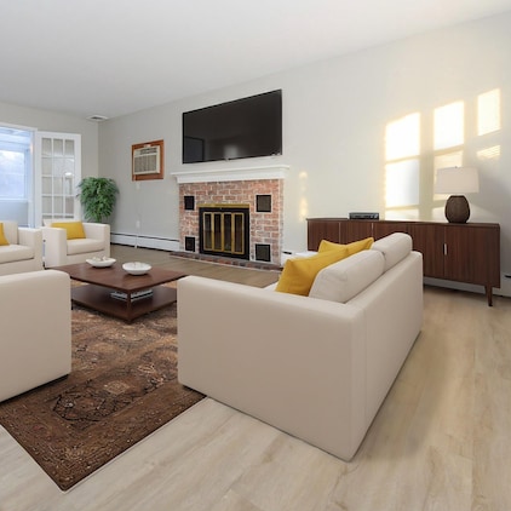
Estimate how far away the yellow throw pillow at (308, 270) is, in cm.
156.2
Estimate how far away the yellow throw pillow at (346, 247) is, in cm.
203.1
